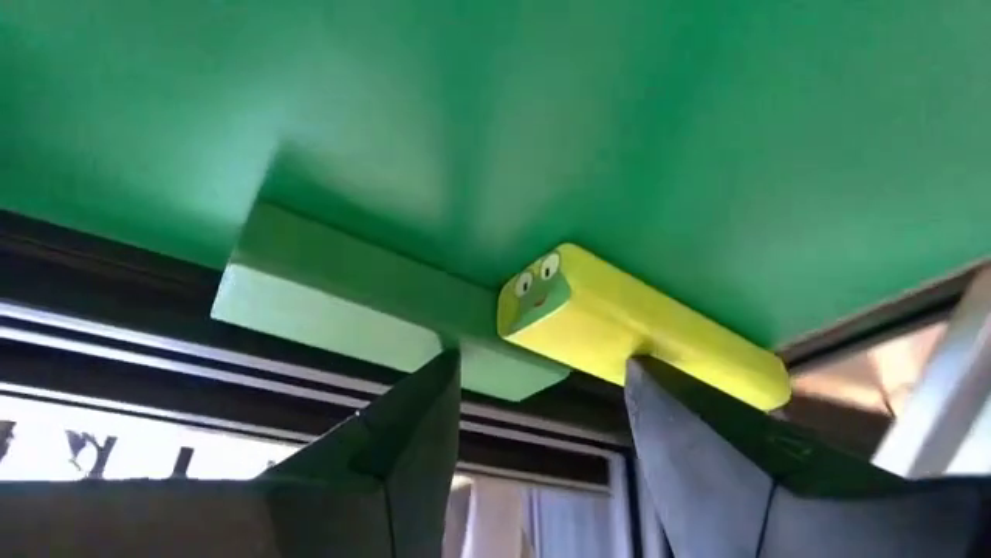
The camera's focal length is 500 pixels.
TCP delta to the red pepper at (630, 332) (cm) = No red pepper in this image.
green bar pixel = (373, 307)
